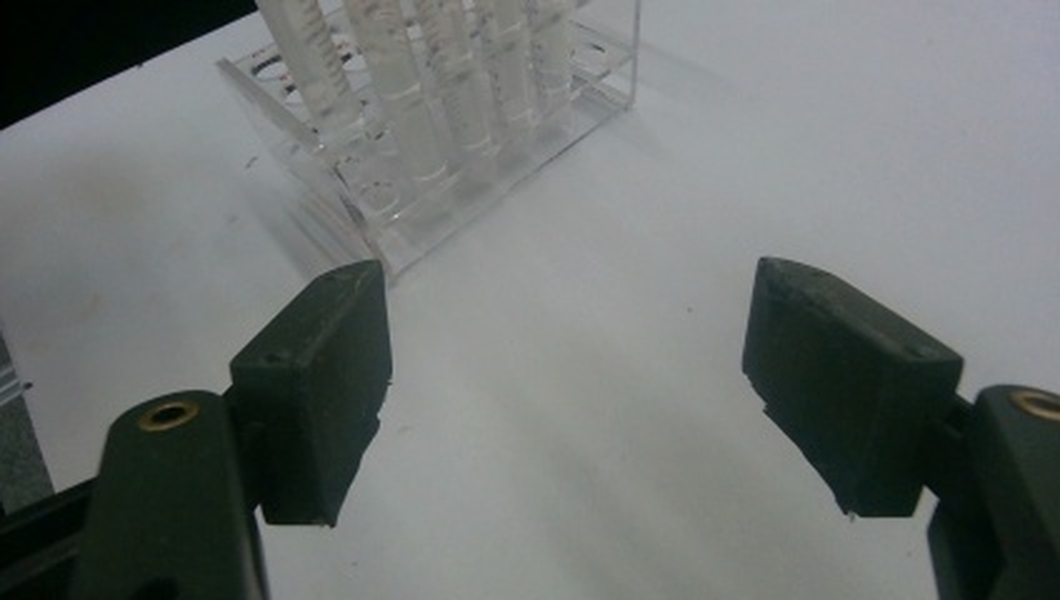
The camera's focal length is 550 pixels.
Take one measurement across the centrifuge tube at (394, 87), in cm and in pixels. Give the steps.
True span ~ 1.4 cm
Endpoints: (379, 93), (417, 80)
Span in the image = sqrt((417 - 379)**2 + (93 - 80)**2) = 40 px
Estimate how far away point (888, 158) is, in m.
0.24
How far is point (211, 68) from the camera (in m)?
0.34
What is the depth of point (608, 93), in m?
0.27
